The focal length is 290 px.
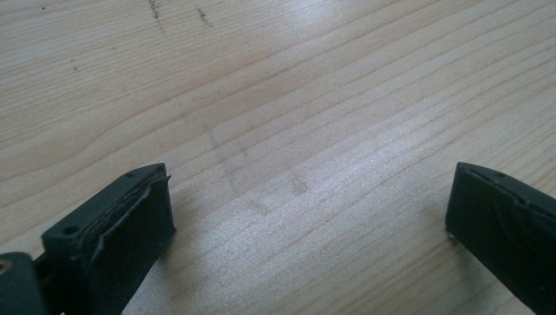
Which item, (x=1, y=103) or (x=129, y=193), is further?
(x=1, y=103)

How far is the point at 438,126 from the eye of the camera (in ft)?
0.374

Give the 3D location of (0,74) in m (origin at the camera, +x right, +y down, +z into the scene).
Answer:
(-0.125, -0.038, 0.128)

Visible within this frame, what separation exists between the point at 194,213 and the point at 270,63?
73mm

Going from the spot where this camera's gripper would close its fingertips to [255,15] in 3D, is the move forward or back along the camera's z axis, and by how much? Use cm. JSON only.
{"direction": "forward", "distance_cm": 3.0}

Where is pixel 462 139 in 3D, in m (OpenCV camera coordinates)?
(0.072, -0.007, 0.112)

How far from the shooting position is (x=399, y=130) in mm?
113

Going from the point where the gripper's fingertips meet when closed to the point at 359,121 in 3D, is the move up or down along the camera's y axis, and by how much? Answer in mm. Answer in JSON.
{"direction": "up", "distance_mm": 22}

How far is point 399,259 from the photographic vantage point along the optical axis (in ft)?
0.304

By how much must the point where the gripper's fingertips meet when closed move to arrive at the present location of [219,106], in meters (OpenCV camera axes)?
(-0.034, -0.029, 0.005)

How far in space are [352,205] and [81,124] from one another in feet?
0.368

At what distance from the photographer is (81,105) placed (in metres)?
0.120

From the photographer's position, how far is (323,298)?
0.289ft

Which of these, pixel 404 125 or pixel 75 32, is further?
pixel 75 32

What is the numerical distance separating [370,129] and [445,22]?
7.7 cm

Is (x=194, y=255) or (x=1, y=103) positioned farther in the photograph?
(x=1, y=103)

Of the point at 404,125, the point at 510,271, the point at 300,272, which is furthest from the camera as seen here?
the point at 404,125

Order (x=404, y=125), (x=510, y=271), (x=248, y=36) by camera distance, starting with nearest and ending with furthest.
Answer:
(x=510, y=271), (x=404, y=125), (x=248, y=36)

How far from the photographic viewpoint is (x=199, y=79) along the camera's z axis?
0.125 metres

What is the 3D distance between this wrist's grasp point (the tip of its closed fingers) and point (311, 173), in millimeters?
8

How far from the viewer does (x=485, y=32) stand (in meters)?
0.137

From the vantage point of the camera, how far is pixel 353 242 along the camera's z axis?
0.313 ft

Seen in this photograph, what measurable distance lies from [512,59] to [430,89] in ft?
0.148

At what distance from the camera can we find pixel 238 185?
104 mm

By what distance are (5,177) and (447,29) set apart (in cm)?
20.1

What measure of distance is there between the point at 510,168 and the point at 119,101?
0.158 metres

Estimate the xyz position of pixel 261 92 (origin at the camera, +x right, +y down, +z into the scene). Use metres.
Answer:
(-0.007, -0.028, 0.122)
